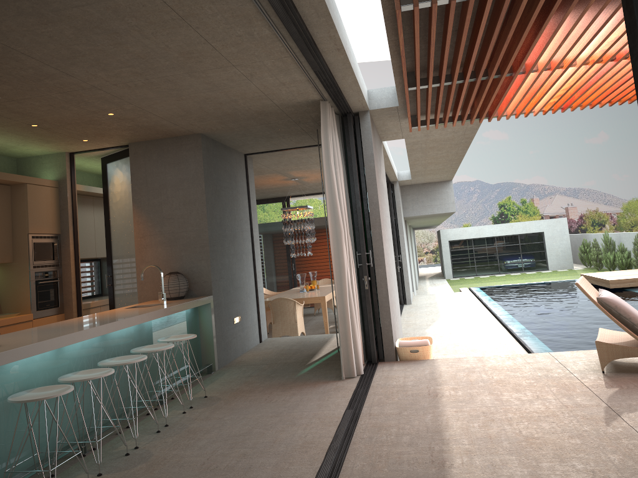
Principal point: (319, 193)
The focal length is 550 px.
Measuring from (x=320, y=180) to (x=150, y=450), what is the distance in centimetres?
943

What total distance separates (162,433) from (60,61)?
303cm

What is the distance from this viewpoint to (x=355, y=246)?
6700mm

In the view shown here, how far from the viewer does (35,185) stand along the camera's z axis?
6.87 meters

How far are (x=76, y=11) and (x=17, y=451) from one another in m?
2.89

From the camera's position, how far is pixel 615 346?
4964 mm

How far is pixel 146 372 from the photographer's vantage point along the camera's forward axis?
5.37 meters

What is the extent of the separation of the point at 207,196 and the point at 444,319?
632 cm

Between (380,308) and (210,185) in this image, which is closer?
(380,308)

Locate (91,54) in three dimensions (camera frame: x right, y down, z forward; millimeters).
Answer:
(-1704, -1037, 4121)

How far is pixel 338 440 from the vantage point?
12.6 ft

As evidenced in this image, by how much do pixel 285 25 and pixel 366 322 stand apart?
3.80 m

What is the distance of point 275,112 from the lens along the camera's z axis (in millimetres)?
6359

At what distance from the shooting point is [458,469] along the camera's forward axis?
10.6 ft

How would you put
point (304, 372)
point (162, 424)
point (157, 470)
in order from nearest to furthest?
point (157, 470), point (162, 424), point (304, 372)

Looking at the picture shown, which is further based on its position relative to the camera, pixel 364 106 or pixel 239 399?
pixel 364 106

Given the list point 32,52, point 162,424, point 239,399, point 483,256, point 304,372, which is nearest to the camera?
point 32,52

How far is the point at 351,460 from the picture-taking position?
139 inches

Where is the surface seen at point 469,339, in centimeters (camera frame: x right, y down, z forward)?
(241, 235, 882)

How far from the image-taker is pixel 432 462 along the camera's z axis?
3387 mm

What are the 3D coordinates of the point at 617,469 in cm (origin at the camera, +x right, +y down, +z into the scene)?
(165, 153, 305)

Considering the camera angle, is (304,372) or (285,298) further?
(285,298)

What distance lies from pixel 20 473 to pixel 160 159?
4229 mm
